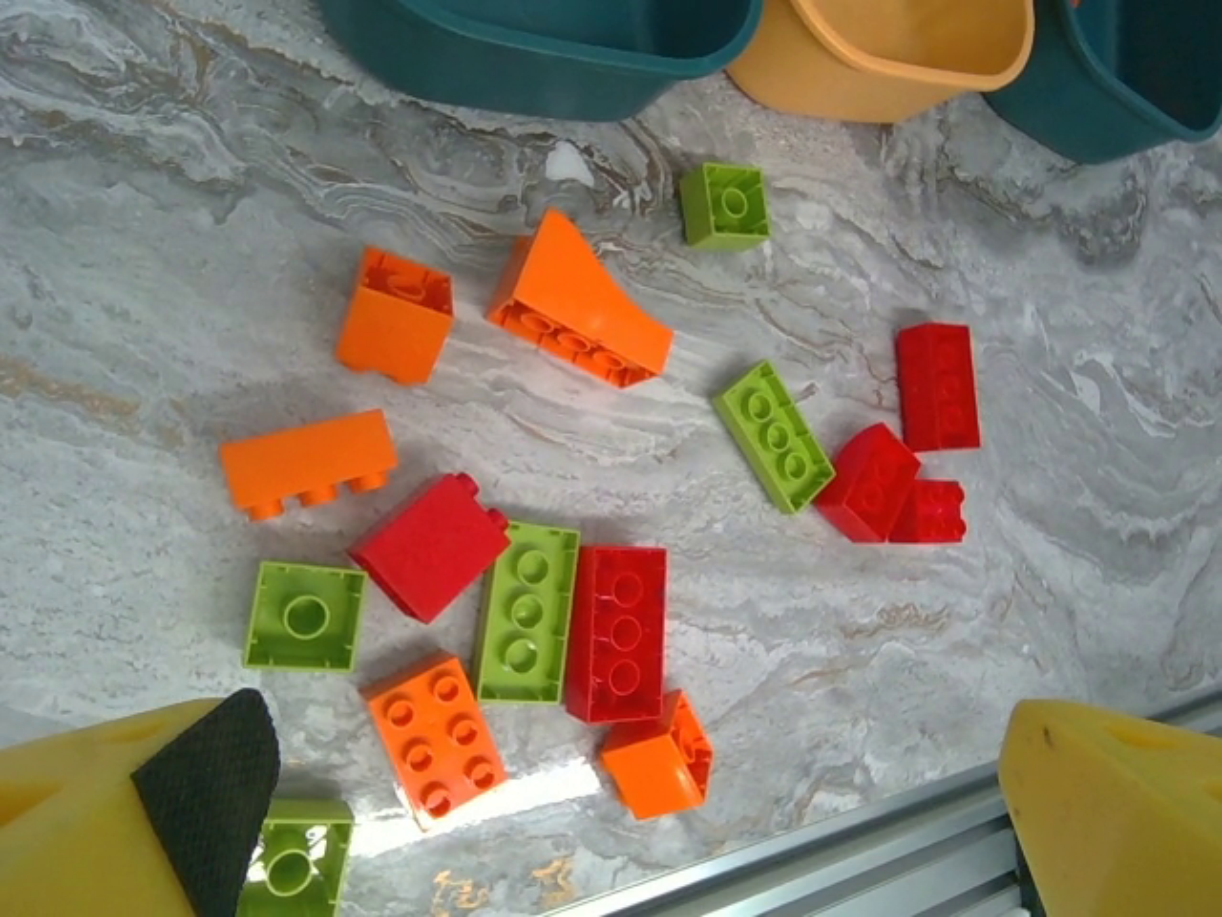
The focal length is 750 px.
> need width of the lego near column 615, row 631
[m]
0.036 metres
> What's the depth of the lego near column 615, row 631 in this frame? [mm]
280 millimetres
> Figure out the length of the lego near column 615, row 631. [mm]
65 millimetres
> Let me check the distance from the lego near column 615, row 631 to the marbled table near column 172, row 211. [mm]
207 millimetres
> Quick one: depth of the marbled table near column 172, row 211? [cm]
23.9 centimetres
